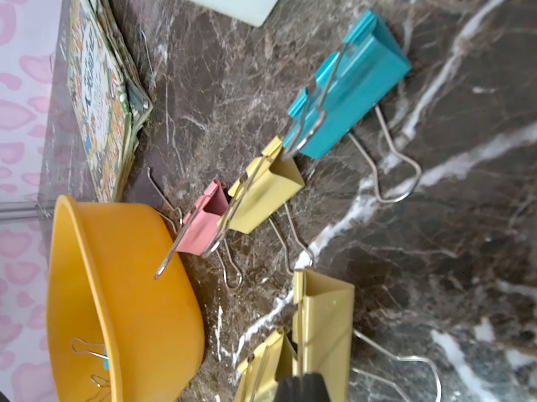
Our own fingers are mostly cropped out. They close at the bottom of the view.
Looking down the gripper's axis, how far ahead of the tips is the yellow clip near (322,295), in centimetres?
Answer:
2.9 centimetres.
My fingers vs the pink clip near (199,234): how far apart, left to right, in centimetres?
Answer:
6.1 centimetres to the left.
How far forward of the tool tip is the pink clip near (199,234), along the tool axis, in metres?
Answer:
0.109 metres.
